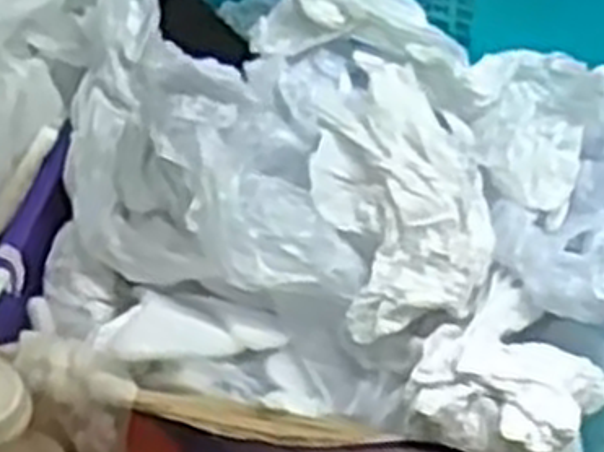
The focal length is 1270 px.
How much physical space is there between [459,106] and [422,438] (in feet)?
0.663

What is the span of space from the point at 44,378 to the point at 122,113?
168mm

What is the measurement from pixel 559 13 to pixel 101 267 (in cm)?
29.7

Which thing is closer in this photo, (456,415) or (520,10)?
(456,415)

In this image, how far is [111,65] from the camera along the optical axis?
2.388ft

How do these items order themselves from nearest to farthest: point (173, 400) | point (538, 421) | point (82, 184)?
1. point (538, 421)
2. point (173, 400)
3. point (82, 184)

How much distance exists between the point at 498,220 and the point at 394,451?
14.0 centimetres

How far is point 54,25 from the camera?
0.765 metres

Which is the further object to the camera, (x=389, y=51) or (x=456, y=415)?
(x=389, y=51)

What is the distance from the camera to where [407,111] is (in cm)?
68.1

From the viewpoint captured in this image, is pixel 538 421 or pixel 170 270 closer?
pixel 538 421

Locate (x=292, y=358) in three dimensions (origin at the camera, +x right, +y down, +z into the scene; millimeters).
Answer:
(-5, 70, 675)

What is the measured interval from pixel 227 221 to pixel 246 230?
0.012 m

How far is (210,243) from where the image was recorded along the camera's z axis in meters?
0.629

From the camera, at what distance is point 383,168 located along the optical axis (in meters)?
0.647

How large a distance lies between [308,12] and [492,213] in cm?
16.1

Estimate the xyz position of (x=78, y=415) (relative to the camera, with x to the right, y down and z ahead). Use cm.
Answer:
(-11.0, 9.4, 63.6)

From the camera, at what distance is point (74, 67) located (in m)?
0.764

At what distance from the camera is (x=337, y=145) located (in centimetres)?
67.2

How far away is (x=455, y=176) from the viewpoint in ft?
2.172

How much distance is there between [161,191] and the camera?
68.1cm

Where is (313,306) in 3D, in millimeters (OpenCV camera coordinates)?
(6, 43, 677)

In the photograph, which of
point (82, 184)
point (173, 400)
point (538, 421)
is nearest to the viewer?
point (538, 421)
